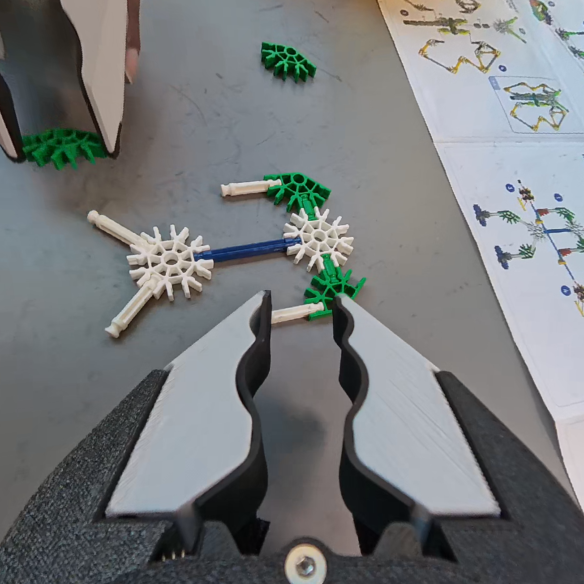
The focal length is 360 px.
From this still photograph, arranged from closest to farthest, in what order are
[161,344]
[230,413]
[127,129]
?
1. [230,413]
2. [161,344]
3. [127,129]

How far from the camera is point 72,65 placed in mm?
224

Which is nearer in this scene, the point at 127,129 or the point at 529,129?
the point at 127,129

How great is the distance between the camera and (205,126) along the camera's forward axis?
223 millimetres

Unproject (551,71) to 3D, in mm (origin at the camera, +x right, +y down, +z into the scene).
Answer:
(212, -175, 313)

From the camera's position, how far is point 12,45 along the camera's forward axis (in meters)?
0.222

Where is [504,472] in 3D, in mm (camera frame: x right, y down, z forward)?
(41, 35, 64)

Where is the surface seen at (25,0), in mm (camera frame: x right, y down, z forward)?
(-154, -165, 239)

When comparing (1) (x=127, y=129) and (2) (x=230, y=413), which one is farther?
(1) (x=127, y=129)

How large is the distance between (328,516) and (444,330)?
0.366ft

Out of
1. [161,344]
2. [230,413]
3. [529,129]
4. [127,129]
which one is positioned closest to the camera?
[230,413]

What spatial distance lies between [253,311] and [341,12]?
0.277 m

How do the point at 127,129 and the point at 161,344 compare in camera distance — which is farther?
the point at 127,129

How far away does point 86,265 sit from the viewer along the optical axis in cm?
17.3

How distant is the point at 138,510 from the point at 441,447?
2.32 inches

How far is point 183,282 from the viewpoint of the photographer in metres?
0.171

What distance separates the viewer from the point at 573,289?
21.9 cm

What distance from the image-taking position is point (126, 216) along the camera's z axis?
188 millimetres

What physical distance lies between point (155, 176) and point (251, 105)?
0.079 m

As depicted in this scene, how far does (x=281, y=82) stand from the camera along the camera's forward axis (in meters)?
0.251

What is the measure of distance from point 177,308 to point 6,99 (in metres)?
0.106

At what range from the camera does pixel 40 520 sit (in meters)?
0.058

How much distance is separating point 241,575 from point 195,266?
0.473 ft
